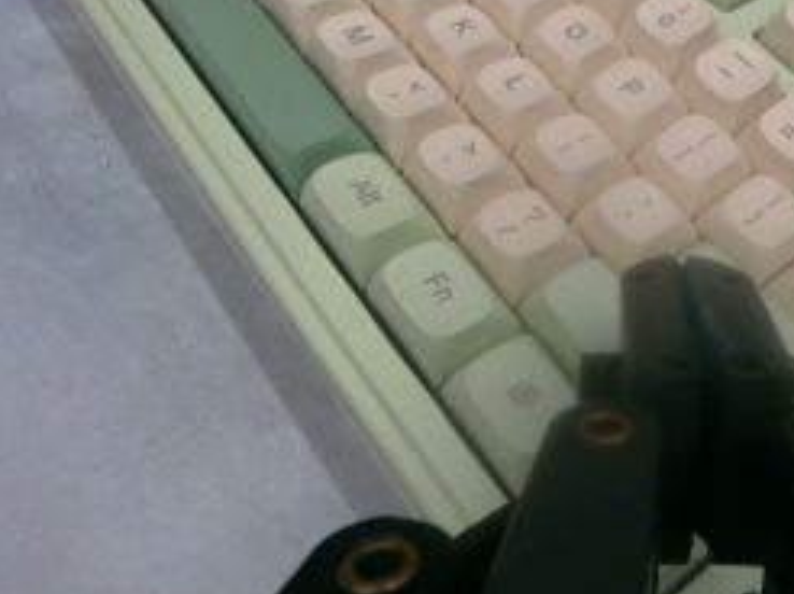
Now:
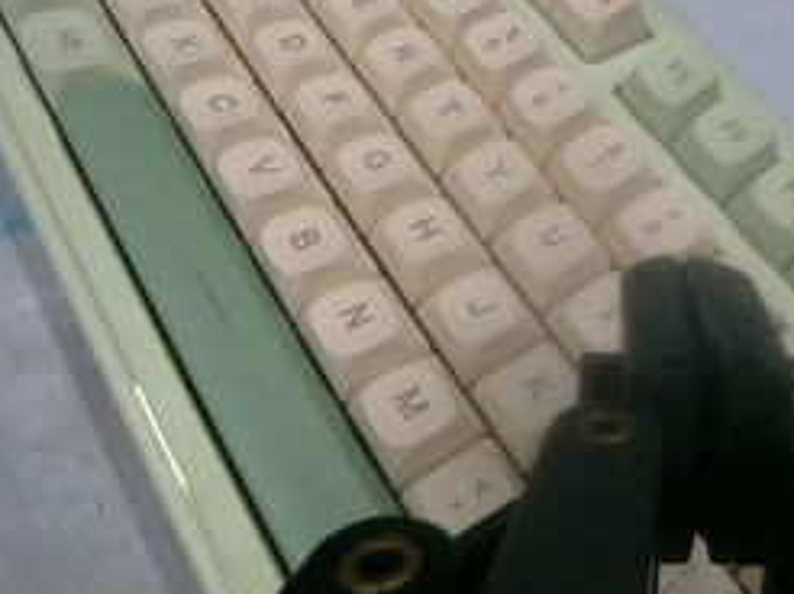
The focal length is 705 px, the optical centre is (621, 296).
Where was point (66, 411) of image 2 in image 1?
[76, 102]
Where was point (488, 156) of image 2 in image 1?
out of view
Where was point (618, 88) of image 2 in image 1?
out of view
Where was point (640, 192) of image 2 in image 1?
out of view
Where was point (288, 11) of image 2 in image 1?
out of view
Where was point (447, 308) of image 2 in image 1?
out of view
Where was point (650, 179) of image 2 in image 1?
out of view
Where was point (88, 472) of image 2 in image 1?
[98, 141]
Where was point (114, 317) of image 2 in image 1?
out of view
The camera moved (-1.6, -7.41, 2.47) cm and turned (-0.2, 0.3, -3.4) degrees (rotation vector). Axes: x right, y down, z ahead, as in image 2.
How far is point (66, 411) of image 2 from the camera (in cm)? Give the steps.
In image 1: (76, 102)
Lens distortion: small
With the camera's turn undone = (76, 102) rotated by (0.2, -0.3, 3.4) degrees = (82, 66)
Shift in y = 66 − 411 = -345 px
Pixels from centre = 66 − 296 = -230 px
Depth = (focal length × move down − pixels from centre × move ahead) ÷ shift = (705 × (-7.41) − (-230) × 2.47) ÷ (-345) = (-5224.05 − (-568.1)) ÷ (-345) = -4655.95 ÷ (-345) = 13.5 cm
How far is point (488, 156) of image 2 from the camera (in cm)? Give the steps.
In image 1: out of view, so can't triangulate
Estimated depth ≈ 14.1 cm
